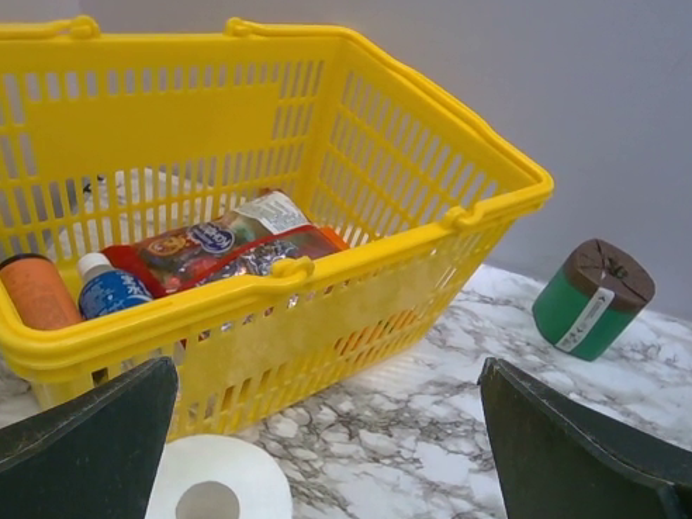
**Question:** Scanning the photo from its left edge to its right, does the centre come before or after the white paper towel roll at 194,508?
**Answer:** after

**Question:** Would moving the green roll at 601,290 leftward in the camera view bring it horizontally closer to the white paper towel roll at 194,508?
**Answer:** yes

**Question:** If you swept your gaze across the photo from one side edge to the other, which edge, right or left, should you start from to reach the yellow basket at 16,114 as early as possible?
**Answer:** left

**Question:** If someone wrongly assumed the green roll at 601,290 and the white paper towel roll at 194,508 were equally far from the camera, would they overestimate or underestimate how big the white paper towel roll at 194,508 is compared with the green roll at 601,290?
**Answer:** overestimate

